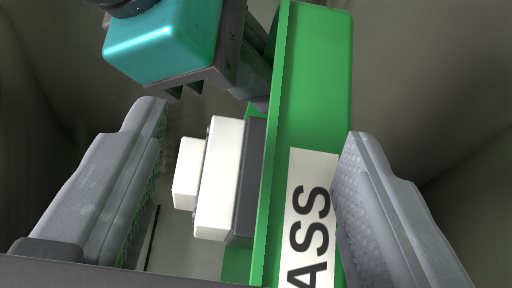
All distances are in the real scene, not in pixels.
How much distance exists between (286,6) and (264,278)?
12.9 centimetres

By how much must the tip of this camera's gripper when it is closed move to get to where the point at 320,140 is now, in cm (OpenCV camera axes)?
(3.0, -0.3, 3.1)

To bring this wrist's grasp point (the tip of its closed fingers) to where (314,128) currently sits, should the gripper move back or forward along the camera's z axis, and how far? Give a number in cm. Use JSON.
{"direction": "forward", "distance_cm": 3.3}

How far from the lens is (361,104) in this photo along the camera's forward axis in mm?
442

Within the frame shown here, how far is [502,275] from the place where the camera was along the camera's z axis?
1.389 feet

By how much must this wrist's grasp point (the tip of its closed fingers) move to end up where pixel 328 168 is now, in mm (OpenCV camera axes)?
(32, 9, 27)

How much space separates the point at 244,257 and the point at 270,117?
0.185 m

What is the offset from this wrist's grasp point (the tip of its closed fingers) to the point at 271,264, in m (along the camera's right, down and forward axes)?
(0.007, 0.046, 0.009)

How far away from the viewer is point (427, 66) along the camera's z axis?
37.9cm

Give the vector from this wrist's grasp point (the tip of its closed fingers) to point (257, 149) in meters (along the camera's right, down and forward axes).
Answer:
(0.002, 0.002, 0.098)

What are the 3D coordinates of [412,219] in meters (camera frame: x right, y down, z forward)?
(0.041, 0.020, 0.107)

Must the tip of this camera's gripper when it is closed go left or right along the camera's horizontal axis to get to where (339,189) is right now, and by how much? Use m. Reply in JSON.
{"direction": "right", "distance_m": 0.031}

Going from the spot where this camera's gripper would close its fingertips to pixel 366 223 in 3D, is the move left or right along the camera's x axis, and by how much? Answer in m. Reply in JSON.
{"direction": "right", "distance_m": 0.033}

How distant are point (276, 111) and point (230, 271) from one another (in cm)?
18.8

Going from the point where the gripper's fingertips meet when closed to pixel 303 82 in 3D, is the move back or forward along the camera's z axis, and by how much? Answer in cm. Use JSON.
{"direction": "forward", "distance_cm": 4.1}

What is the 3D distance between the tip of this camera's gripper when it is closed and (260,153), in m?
0.098

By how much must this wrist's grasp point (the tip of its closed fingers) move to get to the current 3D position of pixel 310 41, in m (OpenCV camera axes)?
(0.028, -0.052, 0.050)

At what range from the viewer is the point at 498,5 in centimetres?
31.2

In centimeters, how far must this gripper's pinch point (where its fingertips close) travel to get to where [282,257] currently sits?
4.6

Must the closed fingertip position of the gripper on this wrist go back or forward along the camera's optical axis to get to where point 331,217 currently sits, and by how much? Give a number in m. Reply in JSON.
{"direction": "forward", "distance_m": 0.019}
